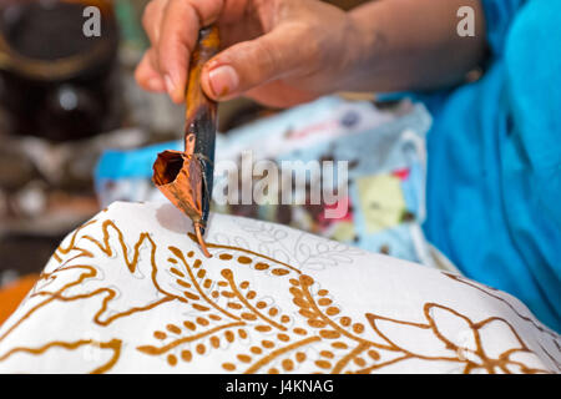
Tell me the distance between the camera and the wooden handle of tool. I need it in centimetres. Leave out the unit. 47.8
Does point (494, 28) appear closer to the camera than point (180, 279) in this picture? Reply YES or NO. NO.
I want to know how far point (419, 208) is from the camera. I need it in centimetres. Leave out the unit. 59.0
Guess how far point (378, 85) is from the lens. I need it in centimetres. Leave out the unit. 64.1
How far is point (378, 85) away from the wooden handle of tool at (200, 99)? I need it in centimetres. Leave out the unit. 21.0
